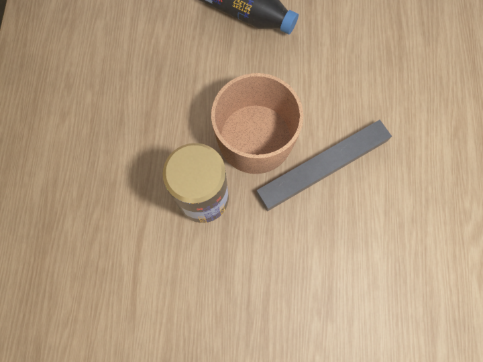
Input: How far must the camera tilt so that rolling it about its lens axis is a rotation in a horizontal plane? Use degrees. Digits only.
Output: 16
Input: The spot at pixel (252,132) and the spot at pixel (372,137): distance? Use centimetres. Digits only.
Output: 15.7
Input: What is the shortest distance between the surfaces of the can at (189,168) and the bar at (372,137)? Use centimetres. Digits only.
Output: 3.6
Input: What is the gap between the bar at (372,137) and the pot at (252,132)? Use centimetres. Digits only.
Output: 1.5
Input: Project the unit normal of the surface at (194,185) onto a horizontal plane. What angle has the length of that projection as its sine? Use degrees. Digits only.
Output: 0
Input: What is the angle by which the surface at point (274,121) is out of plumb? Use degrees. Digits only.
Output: 90
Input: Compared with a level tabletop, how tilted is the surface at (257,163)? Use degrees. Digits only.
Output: 88
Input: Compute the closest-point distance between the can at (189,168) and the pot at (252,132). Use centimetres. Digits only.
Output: 2.0
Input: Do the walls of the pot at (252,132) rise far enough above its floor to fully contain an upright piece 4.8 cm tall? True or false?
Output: true
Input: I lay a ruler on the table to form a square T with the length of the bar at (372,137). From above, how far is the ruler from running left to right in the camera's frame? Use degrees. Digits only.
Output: 60
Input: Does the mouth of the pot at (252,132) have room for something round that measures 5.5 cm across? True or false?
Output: true
